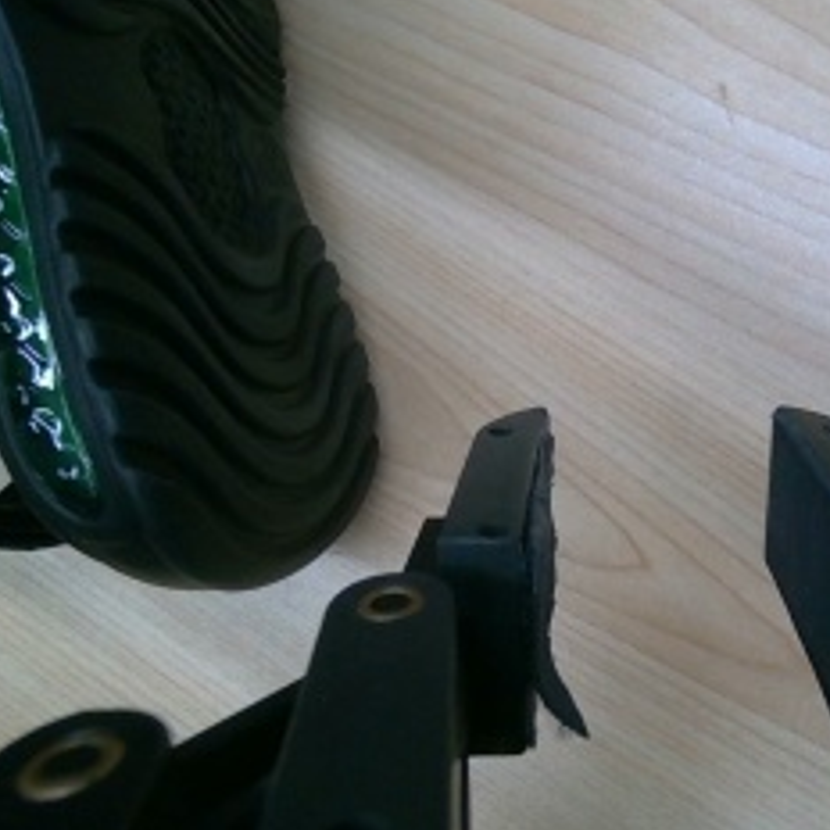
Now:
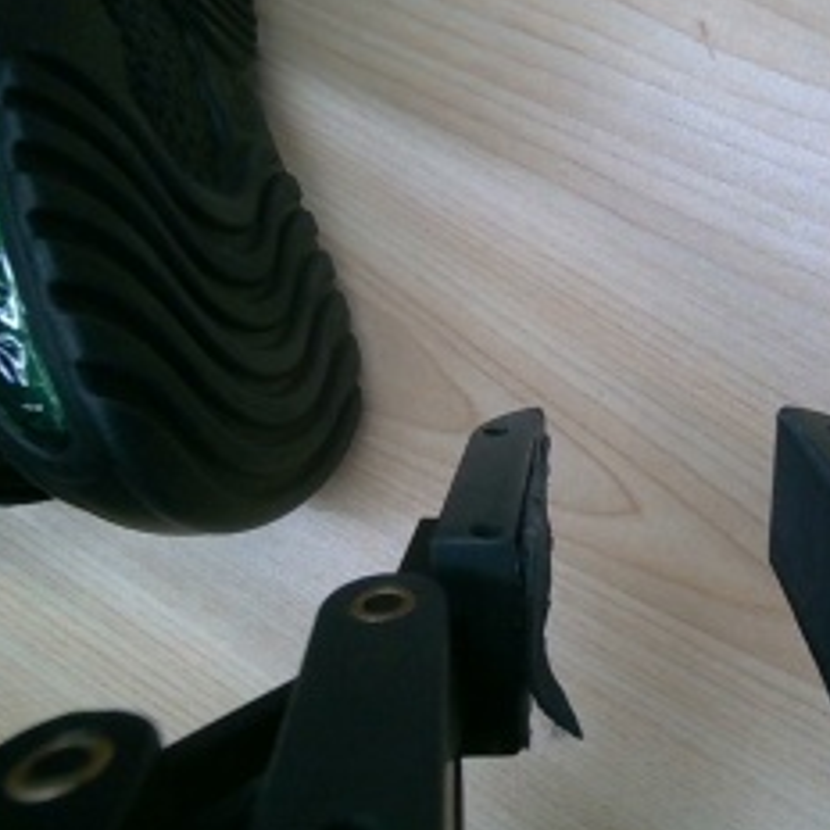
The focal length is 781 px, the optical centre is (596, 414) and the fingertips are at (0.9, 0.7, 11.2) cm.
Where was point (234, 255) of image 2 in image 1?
[261, 316]
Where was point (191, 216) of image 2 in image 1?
[222, 281]
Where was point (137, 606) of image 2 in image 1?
[151, 644]
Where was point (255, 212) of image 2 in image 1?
[282, 271]
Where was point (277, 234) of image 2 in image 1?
[301, 291]
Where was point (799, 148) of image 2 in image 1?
[814, 212]
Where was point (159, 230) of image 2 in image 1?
[192, 299]
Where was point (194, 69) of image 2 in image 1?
[226, 129]
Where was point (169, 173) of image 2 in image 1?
[202, 239]
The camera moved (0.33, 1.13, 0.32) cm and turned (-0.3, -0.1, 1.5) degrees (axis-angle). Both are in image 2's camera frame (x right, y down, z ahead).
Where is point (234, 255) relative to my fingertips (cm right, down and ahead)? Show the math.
Match in image 1: (261, 316)
Lens distortion: small
With the camera's turn undone = (261, 316) rotated by (0.3, 0.1, -1.5) degrees = (260, 321)
Shift in y = 321 − 255 = 66 px
Pixels from centre = 321 − 414 = -93 px
Depth = (focal length × move down − pixels from centre × move ahead) ÷ shift = (781 × 1.13 − (-93) × 0.32) ÷ 66 = (882.53 − (-29.76)) ÷ 66 = 912.29 ÷ 66 = 13.8 cm
Right of the camera = (x − centre x) × depth ÷ focal length = (234 − 596) × 13.8 ÷ 781 = -6.4 cm
Down from the camera = (y − centre y) × depth ÷ focal length = (255 − 414) × 13.8 ÷ 781 = -2.8 cm
From the fingertips = (right, down, depth) − fingertips = (-6.4, -2.8, 13.8) − (0.9, 0.7, 11.2) = (-7.3, -3.5, 2.6) cm
Would the fingertips close on that exact spot? no
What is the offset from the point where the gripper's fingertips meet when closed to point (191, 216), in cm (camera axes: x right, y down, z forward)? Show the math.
Match in image 1: (222, 281)
Lens distortion: small
With the camera's turn undone = (222, 281) rotated by (0.3, 0.1, -1.5) degrees = (220, 287)
Shift in y = 287 − 216 = 71 px
Pixels from centre = 287 − 414 = -127 px
Depth = (focal length × move down − pixels from centre × move ahead) ÷ shift = (781 × 1.13 − (-127) × 0.32) ÷ 71 = (882.53 − (-40.64)) ÷ 71 = 923.17 ÷ 71 = 13.0 cm
Right of the camera = (x − centre x) × depth ÷ focal length = (191 − 596) × 13.0 ÷ 781 = -6.7 cm
Down from the camera = (y − centre y) × depth ÷ focal length = (216 − 414) × 13.0 ÷ 781 = -3.3 cm
From the fingertips = (right, down, depth) − fingertips = (-6.7, -3.3, 13.0) − (0.9, 0.7, 11.2) = (-7.6, -4.0, 1.8) cm
Would the fingertips close on that exact spot? no
